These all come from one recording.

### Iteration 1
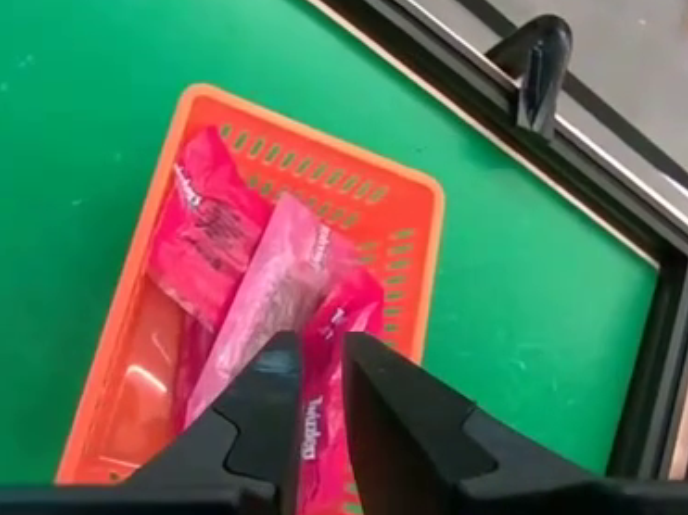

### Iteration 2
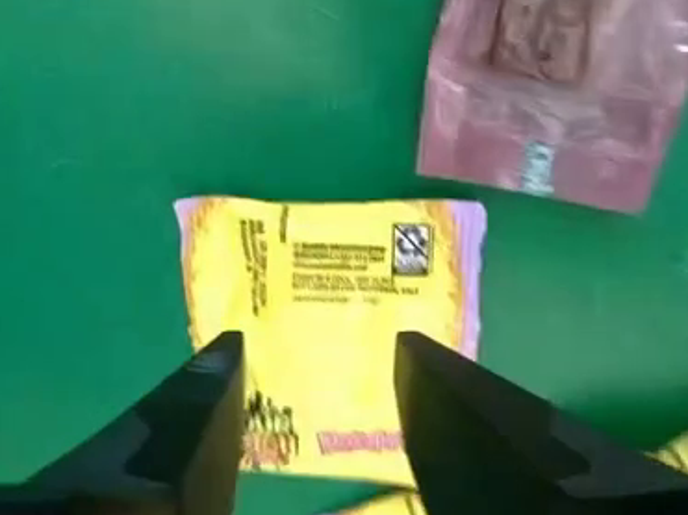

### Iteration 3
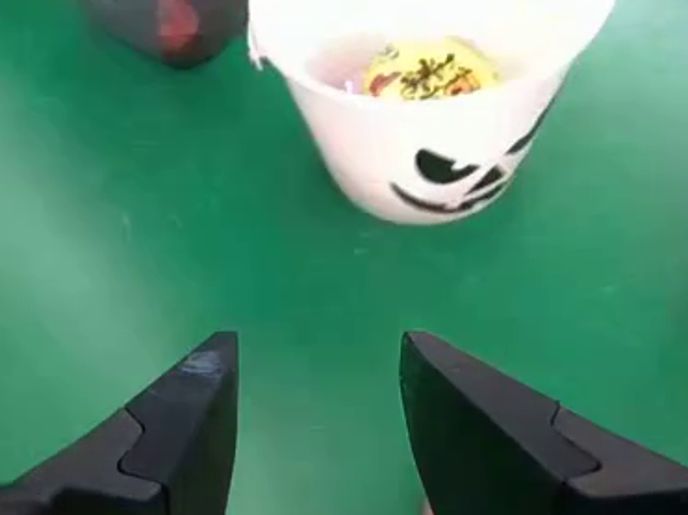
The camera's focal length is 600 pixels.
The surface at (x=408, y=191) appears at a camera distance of 293 millimetres.
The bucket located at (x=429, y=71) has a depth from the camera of 320 millimetres.
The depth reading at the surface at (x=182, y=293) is 328 millimetres.
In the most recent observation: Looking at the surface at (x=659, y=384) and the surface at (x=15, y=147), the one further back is the surface at (x=15, y=147).
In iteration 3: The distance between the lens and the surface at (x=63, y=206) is 364 millimetres.
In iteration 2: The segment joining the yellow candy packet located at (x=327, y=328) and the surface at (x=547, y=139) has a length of 72 millimetres.
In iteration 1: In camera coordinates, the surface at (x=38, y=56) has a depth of 252 millimetres.
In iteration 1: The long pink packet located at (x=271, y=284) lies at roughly 250 millimetres from the camera.
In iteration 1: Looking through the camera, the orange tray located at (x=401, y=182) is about 256 millimetres away.
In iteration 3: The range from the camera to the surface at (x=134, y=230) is 351 millimetres.
